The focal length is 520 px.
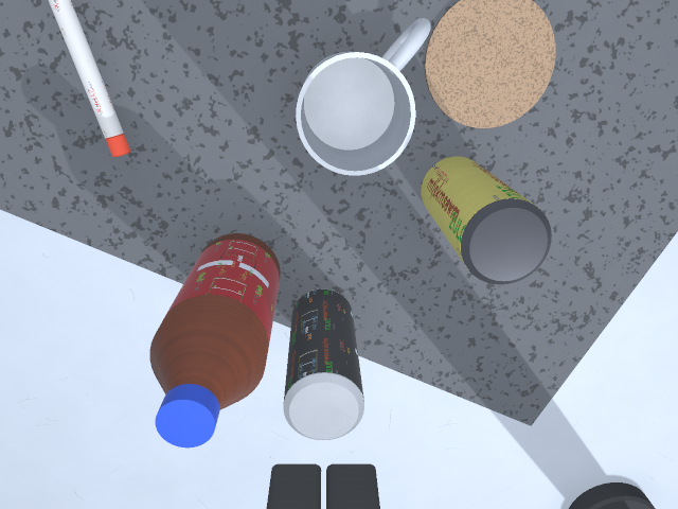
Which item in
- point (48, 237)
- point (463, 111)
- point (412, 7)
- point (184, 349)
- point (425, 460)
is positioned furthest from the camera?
point (425, 460)

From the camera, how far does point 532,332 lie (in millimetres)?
477

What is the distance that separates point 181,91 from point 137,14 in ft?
0.191

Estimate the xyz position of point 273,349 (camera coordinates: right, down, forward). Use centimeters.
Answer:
(-5.9, 8.6, 47.5)

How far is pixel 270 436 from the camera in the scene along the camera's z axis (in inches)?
20.08

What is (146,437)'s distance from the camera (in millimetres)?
505

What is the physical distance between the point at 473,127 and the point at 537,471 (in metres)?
0.362

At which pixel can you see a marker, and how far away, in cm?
[90,75], 37.1 cm

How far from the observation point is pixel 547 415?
513 mm

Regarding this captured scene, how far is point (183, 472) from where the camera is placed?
52.2 centimetres

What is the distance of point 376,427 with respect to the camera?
1.676 ft

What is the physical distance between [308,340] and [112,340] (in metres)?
0.203

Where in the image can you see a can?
(486, 221)

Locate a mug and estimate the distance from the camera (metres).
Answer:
(360,106), 0.395 metres

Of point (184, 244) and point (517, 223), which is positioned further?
point (184, 244)

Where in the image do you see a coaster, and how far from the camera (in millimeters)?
(489,60), 386 millimeters

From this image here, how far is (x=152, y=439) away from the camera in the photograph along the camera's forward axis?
0.506 m

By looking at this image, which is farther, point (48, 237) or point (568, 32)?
point (48, 237)

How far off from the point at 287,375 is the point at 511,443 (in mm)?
288

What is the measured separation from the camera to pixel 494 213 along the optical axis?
0.293m

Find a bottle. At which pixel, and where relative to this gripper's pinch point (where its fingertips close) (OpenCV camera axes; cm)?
(215, 337), offset (-6.7, 0.3, 19.5)

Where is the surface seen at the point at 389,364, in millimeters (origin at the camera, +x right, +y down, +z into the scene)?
(47, 101, 484)
